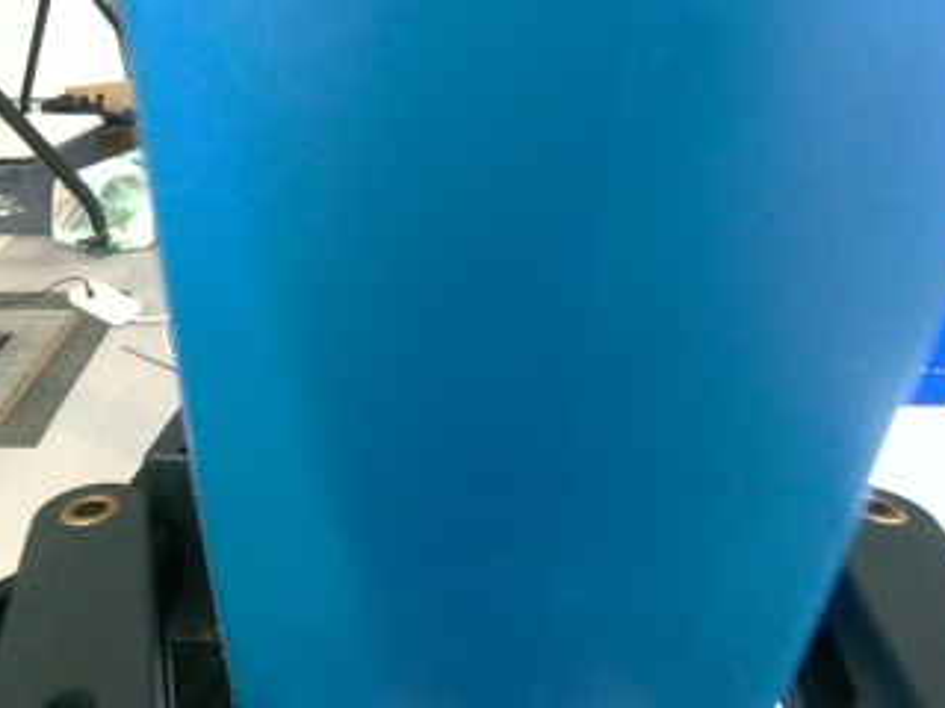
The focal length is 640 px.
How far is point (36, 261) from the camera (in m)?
2.129
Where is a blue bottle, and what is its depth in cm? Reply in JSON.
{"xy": [568, 231], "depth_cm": 4.4}
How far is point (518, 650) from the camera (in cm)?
6.3
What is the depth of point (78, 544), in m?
0.072
